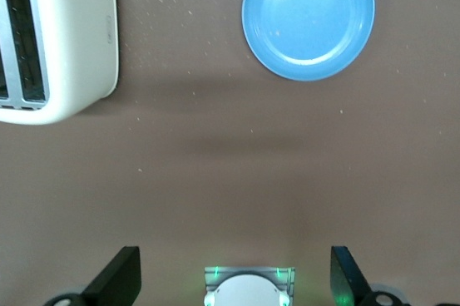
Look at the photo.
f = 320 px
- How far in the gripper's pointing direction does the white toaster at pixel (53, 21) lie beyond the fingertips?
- The approach depth from the fingertips to the white toaster at pixel (53, 21) is about 7.6 in.
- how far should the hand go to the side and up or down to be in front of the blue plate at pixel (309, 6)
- You point straight at the blue plate at pixel (309, 6) after moving 3.5 in to the right and 8.8 in up.
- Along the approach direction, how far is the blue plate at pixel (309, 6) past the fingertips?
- Along where the gripper points, the separation between its tips and the blue plate at pixel (309, 6) is 13.6 in.
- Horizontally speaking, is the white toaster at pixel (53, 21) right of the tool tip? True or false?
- false
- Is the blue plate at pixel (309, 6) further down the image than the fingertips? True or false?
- False.
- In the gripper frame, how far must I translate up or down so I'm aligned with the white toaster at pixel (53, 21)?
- In the end effector frame, the vertical misalignment between the approach axis and the white toaster at pixel (53, 21) is 6.5 in up.
